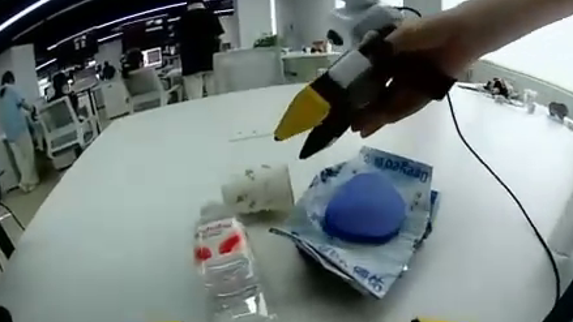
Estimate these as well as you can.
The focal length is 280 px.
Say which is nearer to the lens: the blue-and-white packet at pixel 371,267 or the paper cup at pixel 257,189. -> The blue-and-white packet is nearer the lens.
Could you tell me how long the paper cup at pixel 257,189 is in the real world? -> Roughly 7.8 centimeters.
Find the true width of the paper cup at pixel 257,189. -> I'd say 5.3 centimeters.
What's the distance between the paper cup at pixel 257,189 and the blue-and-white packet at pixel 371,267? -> Looks like 15.5 centimeters.
